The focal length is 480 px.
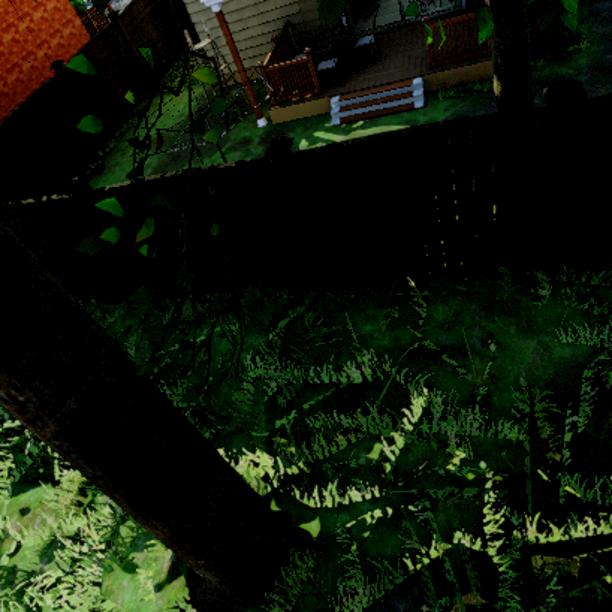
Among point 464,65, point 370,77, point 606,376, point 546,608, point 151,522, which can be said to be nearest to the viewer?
point 151,522

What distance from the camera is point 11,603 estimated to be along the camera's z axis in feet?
17.5

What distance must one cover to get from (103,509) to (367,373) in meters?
3.69

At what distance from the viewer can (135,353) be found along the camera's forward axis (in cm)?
781

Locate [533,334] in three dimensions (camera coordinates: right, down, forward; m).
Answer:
(2.73, 0.34, 5.93)

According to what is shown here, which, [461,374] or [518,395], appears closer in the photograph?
[518,395]

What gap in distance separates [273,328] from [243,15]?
9815mm

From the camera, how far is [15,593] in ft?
18.4

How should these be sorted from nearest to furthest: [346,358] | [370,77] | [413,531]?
[413,531], [346,358], [370,77]

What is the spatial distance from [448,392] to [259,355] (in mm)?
2703

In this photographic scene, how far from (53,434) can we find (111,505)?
3750mm

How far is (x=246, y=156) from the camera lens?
1103cm

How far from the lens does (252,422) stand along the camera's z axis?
20.9 ft

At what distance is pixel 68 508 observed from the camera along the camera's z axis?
20.4ft

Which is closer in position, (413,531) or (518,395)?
(413,531)

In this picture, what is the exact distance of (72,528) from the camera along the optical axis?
19.7ft

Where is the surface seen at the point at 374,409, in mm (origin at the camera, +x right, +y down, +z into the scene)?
(798, 1217, 5726)

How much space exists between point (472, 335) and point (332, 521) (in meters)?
2.83

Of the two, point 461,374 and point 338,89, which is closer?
point 461,374

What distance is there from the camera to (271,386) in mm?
6559

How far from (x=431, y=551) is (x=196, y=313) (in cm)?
503

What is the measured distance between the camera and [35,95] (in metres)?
11.5

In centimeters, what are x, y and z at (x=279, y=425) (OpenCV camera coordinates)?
(-36, 153, 616)
